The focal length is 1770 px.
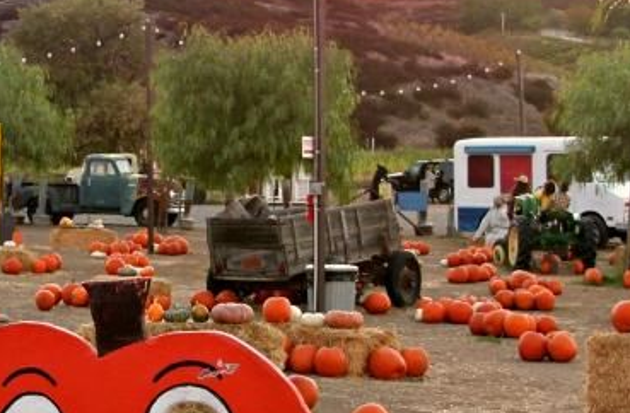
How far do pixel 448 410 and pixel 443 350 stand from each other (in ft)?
16.3

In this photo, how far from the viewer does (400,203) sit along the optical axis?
50.0 m

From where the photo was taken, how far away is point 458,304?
75.9 ft

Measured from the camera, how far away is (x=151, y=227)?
36.5m

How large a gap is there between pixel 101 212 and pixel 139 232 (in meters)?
7.21

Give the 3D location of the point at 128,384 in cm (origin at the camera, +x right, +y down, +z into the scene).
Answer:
(-43, 41, 407)

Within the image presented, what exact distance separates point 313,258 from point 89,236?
15.6 m

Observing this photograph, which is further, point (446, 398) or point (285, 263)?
point (285, 263)

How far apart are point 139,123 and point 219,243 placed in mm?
39789

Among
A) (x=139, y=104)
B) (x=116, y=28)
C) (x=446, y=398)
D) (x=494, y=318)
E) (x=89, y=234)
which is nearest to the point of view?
(x=446, y=398)

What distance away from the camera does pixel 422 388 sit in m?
16.7

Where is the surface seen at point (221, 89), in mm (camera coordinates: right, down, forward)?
(-1915, -2383, 36116)

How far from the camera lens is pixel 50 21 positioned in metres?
79.6

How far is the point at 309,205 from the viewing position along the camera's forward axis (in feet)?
74.4

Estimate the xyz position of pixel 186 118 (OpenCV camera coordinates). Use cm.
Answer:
(-264, -182, 3649)

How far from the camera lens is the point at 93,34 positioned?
78997mm

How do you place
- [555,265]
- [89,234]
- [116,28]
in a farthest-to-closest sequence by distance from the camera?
[116,28] > [89,234] > [555,265]

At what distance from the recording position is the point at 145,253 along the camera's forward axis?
3652 centimetres

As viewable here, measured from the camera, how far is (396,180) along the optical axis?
2156 inches

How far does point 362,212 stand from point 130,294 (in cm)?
2123

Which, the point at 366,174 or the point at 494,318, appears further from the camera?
the point at 366,174

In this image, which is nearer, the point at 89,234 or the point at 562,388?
the point at 562,388

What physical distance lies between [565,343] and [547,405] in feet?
11.6
